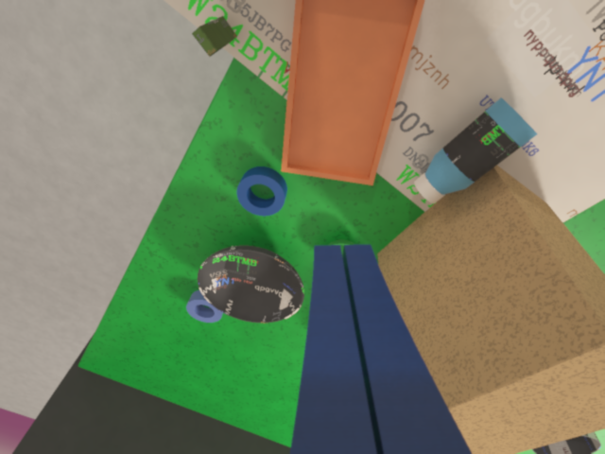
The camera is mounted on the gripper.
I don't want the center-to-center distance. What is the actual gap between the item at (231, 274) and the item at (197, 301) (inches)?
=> 1.0
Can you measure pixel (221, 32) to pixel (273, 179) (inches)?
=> 5.6
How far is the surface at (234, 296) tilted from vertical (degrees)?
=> 51
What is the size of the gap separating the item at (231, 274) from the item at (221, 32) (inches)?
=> 8.4
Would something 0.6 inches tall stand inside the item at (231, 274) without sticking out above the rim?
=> Yes.
